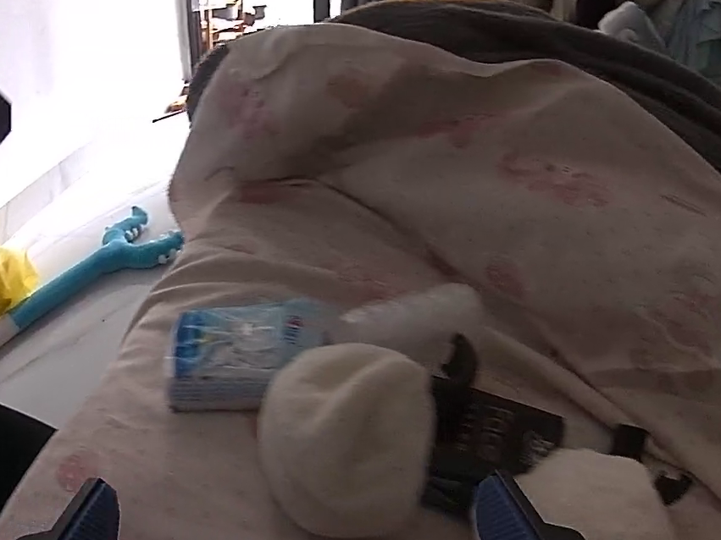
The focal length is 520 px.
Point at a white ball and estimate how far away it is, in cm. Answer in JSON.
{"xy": [347, 442], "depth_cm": 15.3}
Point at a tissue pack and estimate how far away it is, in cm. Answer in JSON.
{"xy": [237, 357], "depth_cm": 22.3}
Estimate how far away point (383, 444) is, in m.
0.156
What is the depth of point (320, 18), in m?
1.974
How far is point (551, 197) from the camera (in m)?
0.260
